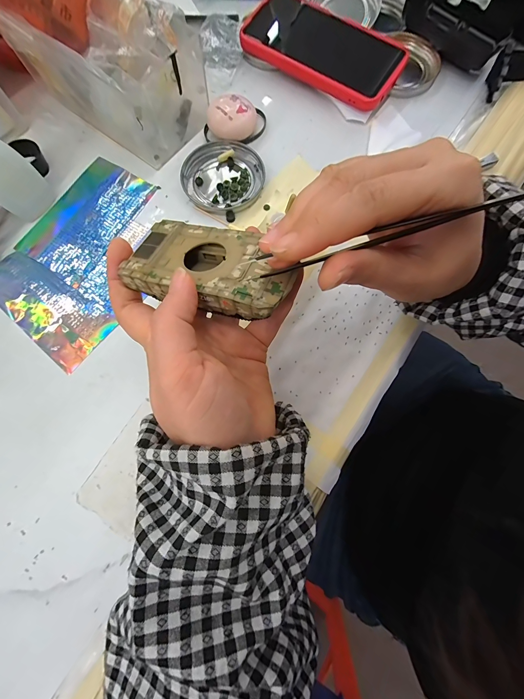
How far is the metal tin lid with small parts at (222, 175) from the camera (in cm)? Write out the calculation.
Edge pixels: (179, 180), (265, 180)
Physical span ~ 8.4 cm
Span in pixels = 265 - 179 = 86 px
Focal length ~ 290 px
Depth = focal length * physical span / span in pixels = 290 * 8.4 / 86 = 28.3 cm
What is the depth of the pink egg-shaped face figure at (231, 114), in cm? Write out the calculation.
Edge pixels: (207, 118), (257, 118)
Physical span ~ 5.0 cm
Span in pixels = 257 - 207 = 50 px
Depth = focal length * physical span / span in pixels = 290 * 5.0 / 50 = 29.0 cm
